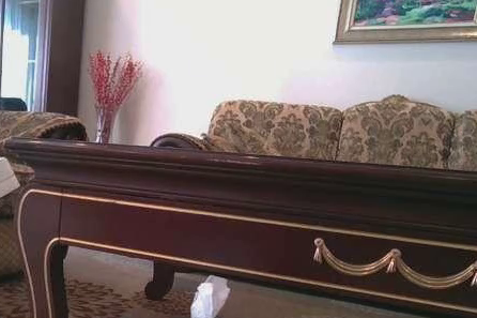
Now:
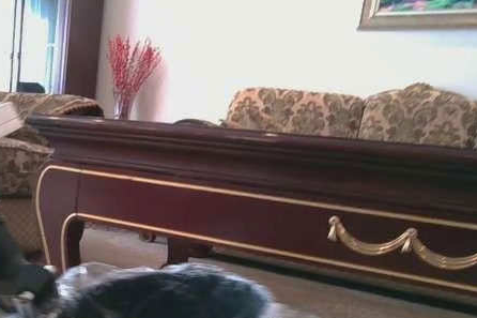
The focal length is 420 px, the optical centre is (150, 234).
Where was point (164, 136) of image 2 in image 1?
[146, 160]
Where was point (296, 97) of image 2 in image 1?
[277, 110]
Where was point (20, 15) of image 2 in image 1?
[0, 32]
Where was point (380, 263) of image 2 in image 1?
[366, 284]
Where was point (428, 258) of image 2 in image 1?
[413, 278]
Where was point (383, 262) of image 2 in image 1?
[369, 283]
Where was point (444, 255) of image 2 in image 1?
[428, 275]
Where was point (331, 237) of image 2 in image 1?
[316, 258]
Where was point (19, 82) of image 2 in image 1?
[0, 98]
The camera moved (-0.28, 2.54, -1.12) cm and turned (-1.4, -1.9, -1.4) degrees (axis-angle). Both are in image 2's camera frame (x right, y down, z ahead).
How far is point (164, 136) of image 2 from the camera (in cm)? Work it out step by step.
Match in image 1: (146, 160)
Lens distortion: small
Corrected for the turn = (146, 160) rotated by (1.4, 1.9, 1.4) degrees = (162, 149)
Disparity in y = 149 - 136 = 13 px
Pixels from centre = 149 - 234 = -85 px
Depth = (focal length * move down - pixels from centre * move ahead) / disparity = (420 * 2.54 - (-85) * (-1.12)) / 13 = (1066.8 - 95.2) / 13 = 971.6 / 13 = 74.7 cm
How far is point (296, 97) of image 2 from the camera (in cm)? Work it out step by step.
Match in image 1: (277, 110)
Lens distortion: small
Corrected for the turn = (277, 110) rotated by (1.4, 1.9, 1.4) degrees = (297, 101)
Disparity in y = 101 - 97 = 4 px, too small to triangulate
Depth by eye ~ 239.6 cm
